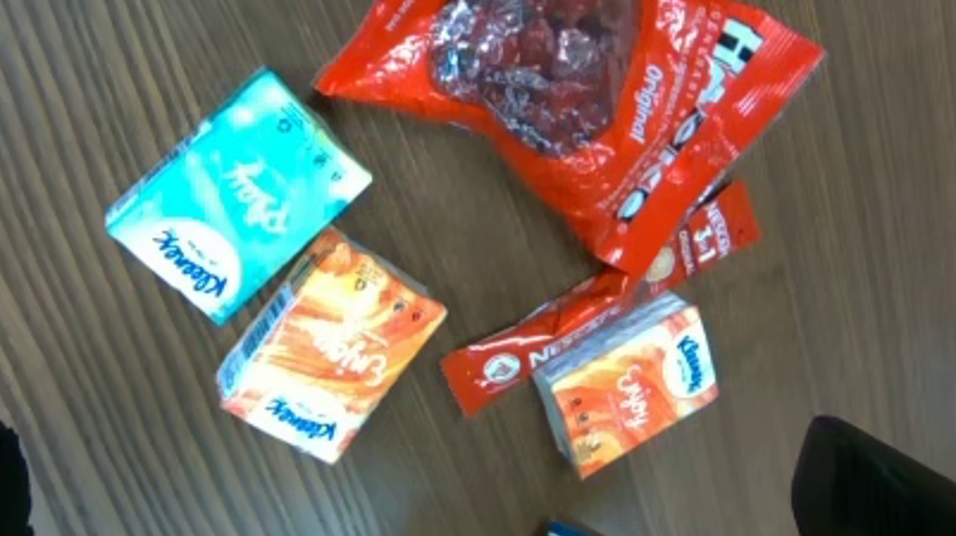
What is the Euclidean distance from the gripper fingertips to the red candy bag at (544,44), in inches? 7.6 inches.
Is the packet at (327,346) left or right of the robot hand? Left.
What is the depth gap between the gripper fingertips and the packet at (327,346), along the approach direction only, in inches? 6.0 inches.
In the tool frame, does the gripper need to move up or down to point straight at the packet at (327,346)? Down.
